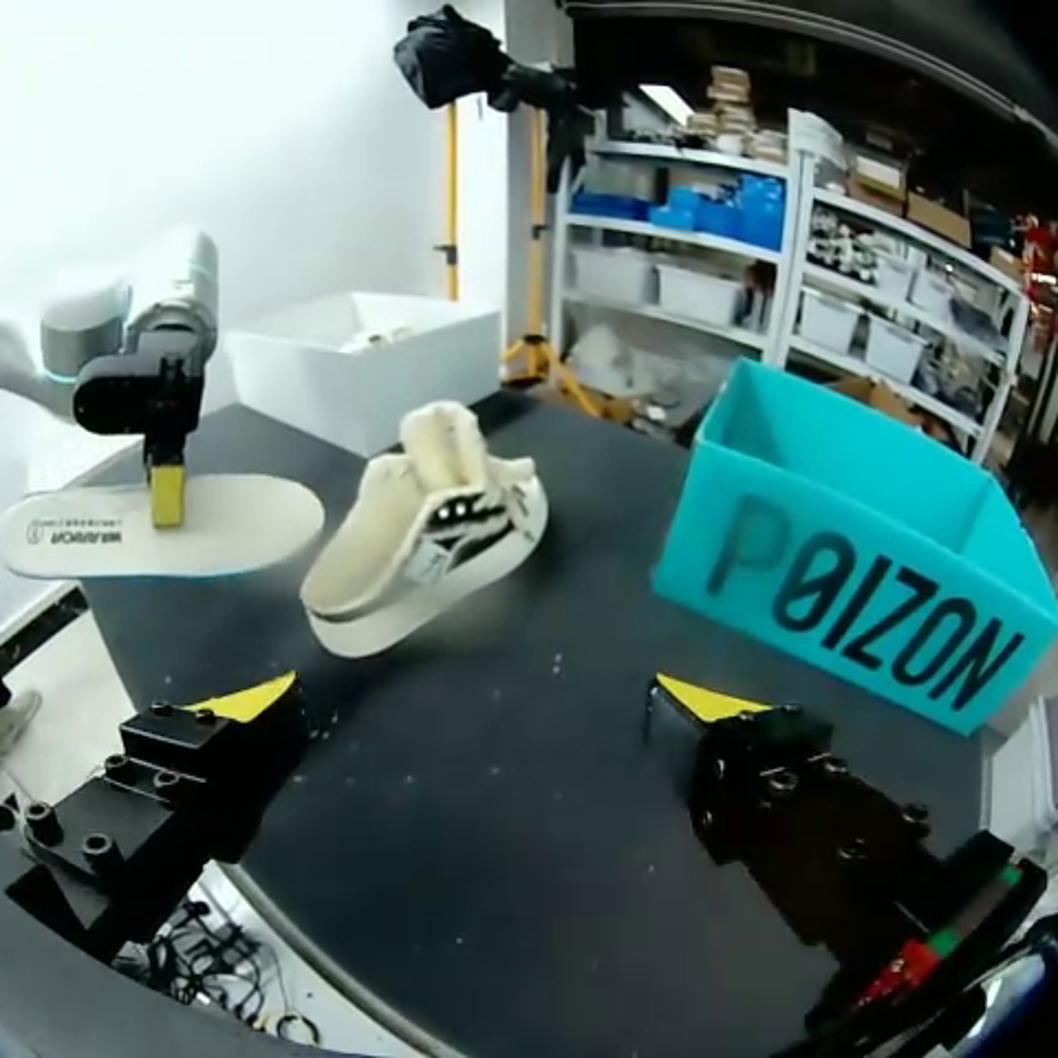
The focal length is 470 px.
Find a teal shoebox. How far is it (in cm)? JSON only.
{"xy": [834, 534], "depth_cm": 26.4}
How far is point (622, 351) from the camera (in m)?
2.370
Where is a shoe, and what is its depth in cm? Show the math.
Pixel: (446, 516)
Endpoints: (333, 653), (492, 456)
Apparent span = √((492 - 333)² + (653 - 456)²) = 253 px
Actual span ≈ 20.0 cm
Depth = focal length · actual span / apparent span = 470 · 20.0 / 253 = 37.2 cm
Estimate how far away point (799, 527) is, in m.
0.281
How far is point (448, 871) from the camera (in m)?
0.219
